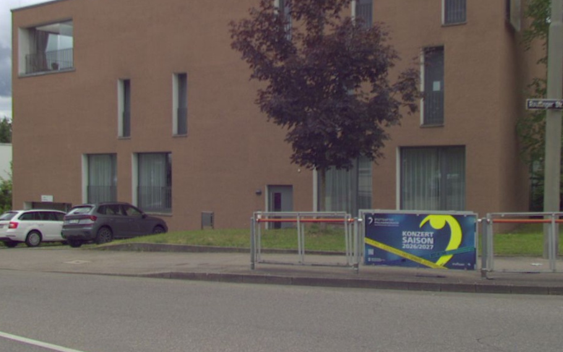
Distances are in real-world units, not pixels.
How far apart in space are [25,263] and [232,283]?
27.8 ft

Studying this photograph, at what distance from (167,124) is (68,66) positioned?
276 inches

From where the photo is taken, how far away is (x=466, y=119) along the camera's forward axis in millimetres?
20257

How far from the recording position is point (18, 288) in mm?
11192

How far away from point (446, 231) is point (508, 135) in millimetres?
12113

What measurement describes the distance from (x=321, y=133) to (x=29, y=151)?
19.6 metres

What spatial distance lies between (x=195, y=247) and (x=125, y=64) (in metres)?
13.5

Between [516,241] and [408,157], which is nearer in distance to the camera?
[516,241]

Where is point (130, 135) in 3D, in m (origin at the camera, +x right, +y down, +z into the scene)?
(-6.71, -1.73, 26.85)

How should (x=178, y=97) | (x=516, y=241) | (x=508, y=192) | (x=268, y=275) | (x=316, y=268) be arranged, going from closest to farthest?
(x=268, y=275) → (x=316, y=268) → (x=516, y=241) → (x=508, y=192) → (x=178, y=97)

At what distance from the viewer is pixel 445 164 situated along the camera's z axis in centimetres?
2097

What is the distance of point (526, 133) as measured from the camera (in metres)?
25.2

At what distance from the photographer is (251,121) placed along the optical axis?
943 inches

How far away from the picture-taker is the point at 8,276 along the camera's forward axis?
14.1 meters

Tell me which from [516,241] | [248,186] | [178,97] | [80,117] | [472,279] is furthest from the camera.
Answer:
[80,117]

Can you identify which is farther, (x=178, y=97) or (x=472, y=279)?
(x=178, y=97)

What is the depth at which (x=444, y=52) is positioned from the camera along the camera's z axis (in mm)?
20555

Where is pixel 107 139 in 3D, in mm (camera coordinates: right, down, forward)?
(-7926, -1613, 27451)

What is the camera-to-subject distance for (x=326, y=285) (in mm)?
10455

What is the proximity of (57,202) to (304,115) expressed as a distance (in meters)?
17.1

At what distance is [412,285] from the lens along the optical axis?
32.8 feet

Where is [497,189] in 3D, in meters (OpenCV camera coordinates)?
(6.67, 0.41, 19.89)

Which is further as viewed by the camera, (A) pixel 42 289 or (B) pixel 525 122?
(B) pixel 525 122
